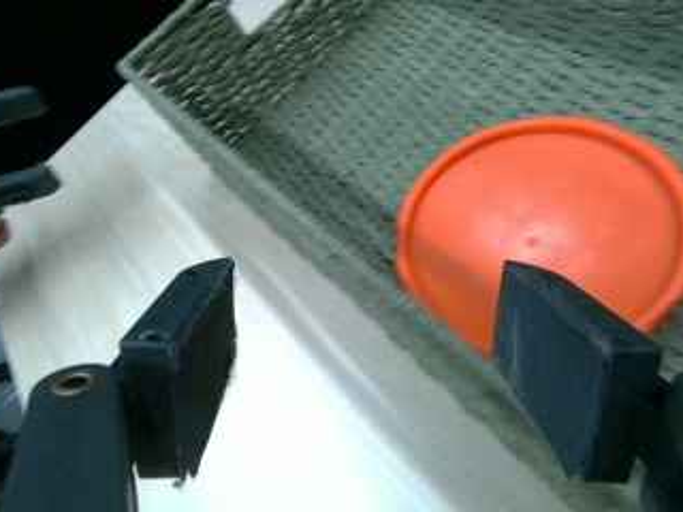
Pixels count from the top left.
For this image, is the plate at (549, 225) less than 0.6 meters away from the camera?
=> yep
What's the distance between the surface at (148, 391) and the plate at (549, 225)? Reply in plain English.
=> 0.244 meters
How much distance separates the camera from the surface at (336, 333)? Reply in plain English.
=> That's 0.294 meters.
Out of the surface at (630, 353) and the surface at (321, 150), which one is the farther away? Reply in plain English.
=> The surface at (321, 150) is farther.
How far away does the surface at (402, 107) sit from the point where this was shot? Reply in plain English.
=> Somewhere near 0.353 meters.
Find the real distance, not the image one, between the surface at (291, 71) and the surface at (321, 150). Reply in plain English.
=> approx 0.087 meters
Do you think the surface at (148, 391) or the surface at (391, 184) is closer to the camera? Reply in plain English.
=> Looks like the surface at (148, 391).
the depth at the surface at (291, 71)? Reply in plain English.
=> Estimated at 0.395 meters.
